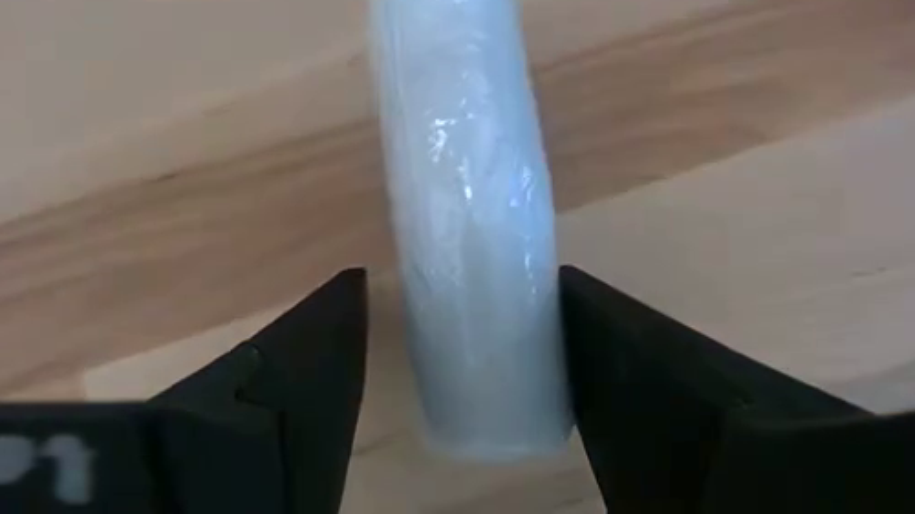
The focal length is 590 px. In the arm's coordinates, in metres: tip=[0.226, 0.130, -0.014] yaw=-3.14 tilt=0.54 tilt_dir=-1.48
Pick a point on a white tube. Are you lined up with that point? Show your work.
White tube: pixel (462, 130)
Spot straight below the gripper: (465, 294)
Offset right in the image ≈ -0.001 m
Offset up in the image ≈ 0.025 m
Image right, in the arm's axes = (cos(yaw), sin(yaw)) = (cos(-3.14), sin(-3.14)) = (-1.000, -0.002)
Image up, in the arm's axes = (-sin(yaw), cos(yaw)) = (0.002, -1.000)
Move = offset right * image right + offset up * image up = -0.001 * (-1.000, -0.002) + 0.025 * (0.002, -1.000) = (0.001, -0.025) m
New position = tip + move = (0.226, 0.130) + (0.001, -0.025) = (0.227, 0.105) m
Length of the move = sqrt(0.001^2 + (-0.025)^2) = 0.025 m
Lined up (within 0.02 m)? 0.025 >= 0.02, so no
